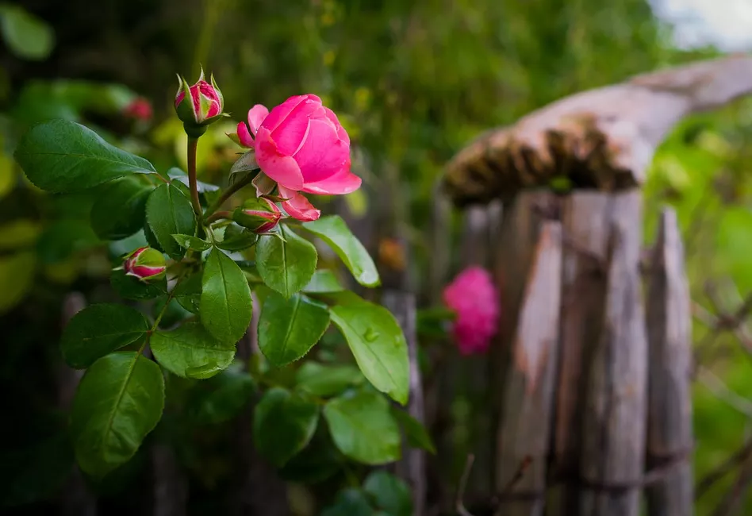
> what length is the thorny stem seen at (193, 176)
3.5 centimeters
> In this image, is the green leaf seen at (72, 158) narrower than 4 centimeters?
yes
> width check, the rose bud seen at (300, 152) vs 10 centimeters: is it wider
no
> check: width of the unopened rose bud seen at (198, 104) < 0.86 centimeters?
no
> what is distance of the rose bud seen at (300, 152) to the camera
29.8 centimeters
> what is distance between the unopened rose bud seen at (198, 104) and the thorny stem seen at (193, 176)
3.3 centimeters
